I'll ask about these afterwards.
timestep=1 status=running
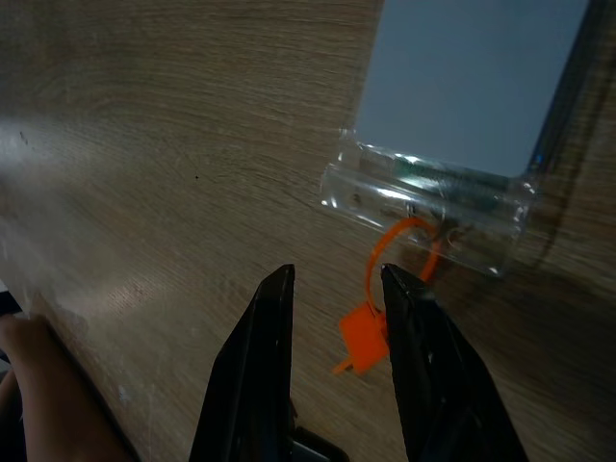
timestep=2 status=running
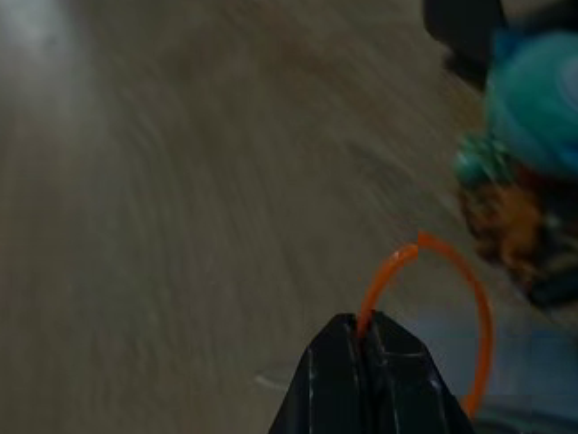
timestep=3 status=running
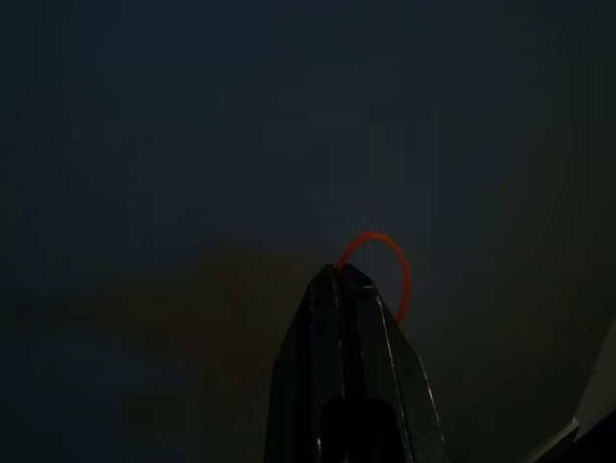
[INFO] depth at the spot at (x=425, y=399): 6.7 cm
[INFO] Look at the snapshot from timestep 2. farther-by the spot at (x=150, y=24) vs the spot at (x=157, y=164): 16.7 cm
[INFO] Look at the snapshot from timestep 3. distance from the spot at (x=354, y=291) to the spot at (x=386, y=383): 2.6 cm
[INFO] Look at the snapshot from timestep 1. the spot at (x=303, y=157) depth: 14.8 cm
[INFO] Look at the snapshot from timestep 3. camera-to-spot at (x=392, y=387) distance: 6.7 cm
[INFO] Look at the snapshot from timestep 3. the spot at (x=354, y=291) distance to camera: 9.0 cm
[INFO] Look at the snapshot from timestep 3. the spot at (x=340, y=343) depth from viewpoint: 7.4 cm
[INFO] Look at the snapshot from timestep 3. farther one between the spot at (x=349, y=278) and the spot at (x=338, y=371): the spot at (x=349, y=278)
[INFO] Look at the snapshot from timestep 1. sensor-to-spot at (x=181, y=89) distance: 19.4 cm
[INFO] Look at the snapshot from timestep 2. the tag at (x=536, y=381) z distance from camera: 18.7 cm
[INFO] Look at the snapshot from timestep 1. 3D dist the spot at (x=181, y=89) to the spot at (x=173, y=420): 22.4 cm
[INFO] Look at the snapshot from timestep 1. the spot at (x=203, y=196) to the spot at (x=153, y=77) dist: 7.3 cm
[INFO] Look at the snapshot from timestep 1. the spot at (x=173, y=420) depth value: 27.5 cm
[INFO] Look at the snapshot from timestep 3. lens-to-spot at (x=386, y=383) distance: 6.7 cm
